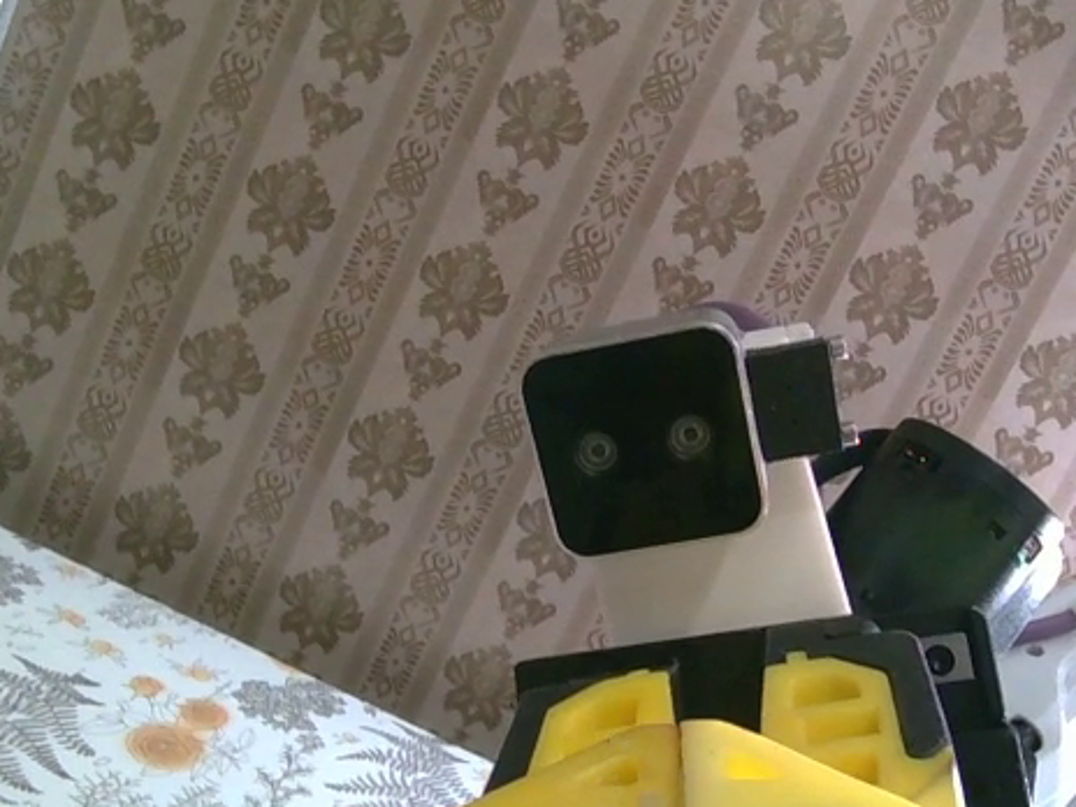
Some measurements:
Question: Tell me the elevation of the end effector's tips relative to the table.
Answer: 306 mm

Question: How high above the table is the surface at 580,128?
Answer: 430 mm

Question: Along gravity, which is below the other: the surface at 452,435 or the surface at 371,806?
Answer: The surface at 371,806

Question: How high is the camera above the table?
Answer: 349 mm

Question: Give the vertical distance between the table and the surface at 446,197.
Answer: 345 mm

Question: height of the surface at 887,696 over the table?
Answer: 311 mm

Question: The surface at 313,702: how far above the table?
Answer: 0 mm

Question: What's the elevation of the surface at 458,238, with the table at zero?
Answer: 322 mm

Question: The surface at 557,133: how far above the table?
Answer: 419 mm

